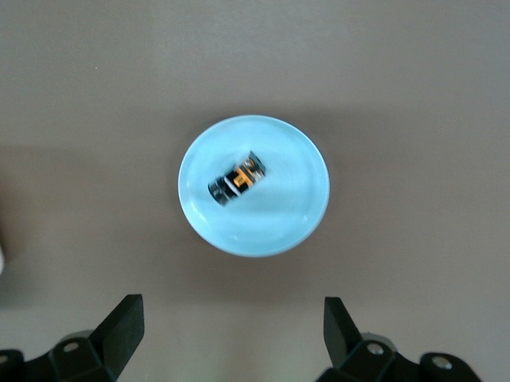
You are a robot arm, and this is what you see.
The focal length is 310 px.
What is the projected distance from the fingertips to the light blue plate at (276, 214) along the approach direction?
The approach depth from the fingertips to the light blue plate at (276, 214) is about 0.240 m.
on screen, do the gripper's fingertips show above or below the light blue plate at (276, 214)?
The gripper's fingertips appear below the light blue plate at (276, 214) in the image.
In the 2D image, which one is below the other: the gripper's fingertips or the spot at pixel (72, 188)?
In the 2D image, the gripper's fingertips are below the spot at pixel (72, 188).
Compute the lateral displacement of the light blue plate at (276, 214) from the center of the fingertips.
To line the gripper up with the light blue plate at (276, 214), it needs to move 0.039 m right.
